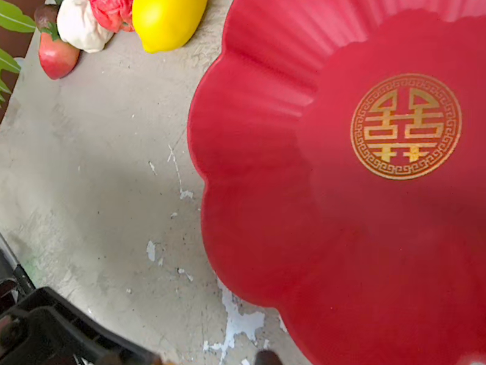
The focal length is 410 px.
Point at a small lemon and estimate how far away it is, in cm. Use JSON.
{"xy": [169, 7], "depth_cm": 36.1}
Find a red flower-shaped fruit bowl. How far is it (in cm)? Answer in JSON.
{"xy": [478, 116], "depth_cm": 21.6}
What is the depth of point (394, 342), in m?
0.190
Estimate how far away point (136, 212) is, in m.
0.397
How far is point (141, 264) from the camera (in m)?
0.374
